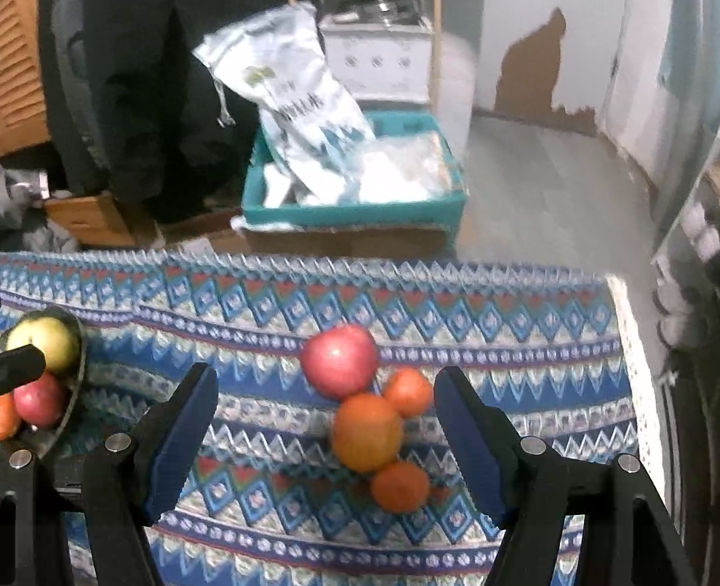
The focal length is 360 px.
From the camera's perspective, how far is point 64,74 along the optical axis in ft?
1.345

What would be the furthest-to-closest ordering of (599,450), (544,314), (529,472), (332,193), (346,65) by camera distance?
(346,65)
(332,193)
(544,314)
(599,450)
(529,472)

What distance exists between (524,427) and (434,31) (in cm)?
66.7

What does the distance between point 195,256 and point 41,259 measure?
0.317m

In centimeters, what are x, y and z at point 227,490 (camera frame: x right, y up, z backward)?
(-11.6, -18.2, -28.2)

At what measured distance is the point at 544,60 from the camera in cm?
119.8

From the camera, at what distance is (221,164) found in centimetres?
66.8

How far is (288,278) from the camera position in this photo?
406 mm

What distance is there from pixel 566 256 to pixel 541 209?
203 mm

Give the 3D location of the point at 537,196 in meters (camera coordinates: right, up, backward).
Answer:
(0.613, 0.320, -1.112)

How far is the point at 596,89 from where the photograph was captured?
124.4cm

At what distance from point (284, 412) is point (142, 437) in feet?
0.905

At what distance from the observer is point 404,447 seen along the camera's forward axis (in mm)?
320

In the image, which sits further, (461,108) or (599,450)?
(461,108)

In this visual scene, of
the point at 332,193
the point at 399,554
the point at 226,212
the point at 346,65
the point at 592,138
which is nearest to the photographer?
the point at 399,554

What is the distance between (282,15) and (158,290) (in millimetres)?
477

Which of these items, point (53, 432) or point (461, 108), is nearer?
point (53, 432)

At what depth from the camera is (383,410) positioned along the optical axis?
285 millimetres

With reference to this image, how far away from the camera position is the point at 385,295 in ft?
1.306

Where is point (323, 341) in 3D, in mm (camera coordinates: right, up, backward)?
(-31, -41, -307)

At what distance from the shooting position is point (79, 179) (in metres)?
0.591

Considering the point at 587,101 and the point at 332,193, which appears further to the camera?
the point at 587,101

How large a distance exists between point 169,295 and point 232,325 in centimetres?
8.7
